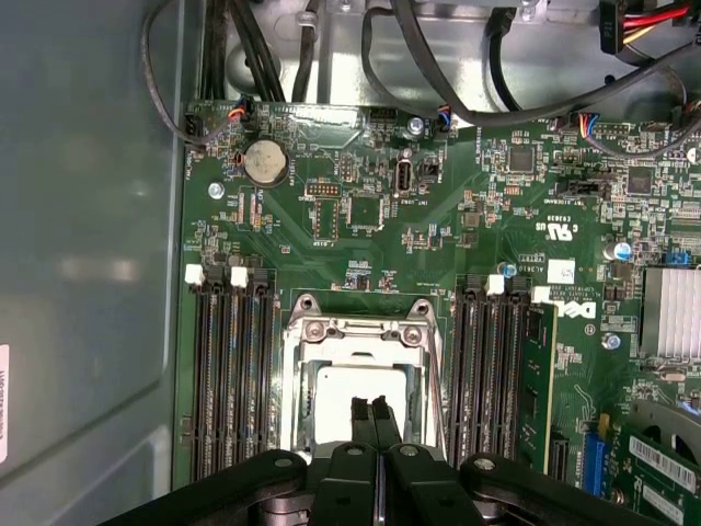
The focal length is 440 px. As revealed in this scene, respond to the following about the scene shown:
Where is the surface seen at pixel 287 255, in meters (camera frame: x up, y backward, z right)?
(0.008, -0.212, -0.030)

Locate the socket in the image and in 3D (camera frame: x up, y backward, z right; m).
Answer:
[362,330], at (-0.028, -0.208, 0.007)

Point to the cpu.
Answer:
(340, 397)

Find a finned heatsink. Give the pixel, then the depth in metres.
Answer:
(670, 312), 0.203 metres

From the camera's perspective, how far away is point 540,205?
211 millimetres

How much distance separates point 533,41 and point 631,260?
12.3 cm

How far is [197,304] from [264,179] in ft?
0.223

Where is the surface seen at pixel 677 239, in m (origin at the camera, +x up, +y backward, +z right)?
(0.016, -0.212, 0.162)

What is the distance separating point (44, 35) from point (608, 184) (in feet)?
0.754

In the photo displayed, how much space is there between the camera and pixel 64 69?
0.127 meters

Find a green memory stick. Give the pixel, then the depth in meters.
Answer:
[537, 382], 0.191 meters

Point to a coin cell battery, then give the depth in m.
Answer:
(264, 162), 0.205 m

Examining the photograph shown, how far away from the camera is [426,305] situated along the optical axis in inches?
8.34

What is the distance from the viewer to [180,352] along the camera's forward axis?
21.2 centimetres

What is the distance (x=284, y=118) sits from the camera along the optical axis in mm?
211

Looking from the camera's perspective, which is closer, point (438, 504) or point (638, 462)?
point (438, 504)

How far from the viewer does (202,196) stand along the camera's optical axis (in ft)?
0.696

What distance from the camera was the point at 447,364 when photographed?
0.211 metres

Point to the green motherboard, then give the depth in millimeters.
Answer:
[362,197], 212 millimeters

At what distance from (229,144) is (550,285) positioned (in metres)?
0.172

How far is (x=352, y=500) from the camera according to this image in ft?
0.290

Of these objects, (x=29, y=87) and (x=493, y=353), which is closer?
(x=29, y=87)

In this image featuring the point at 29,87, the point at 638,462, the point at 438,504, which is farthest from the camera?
the point at 638,462
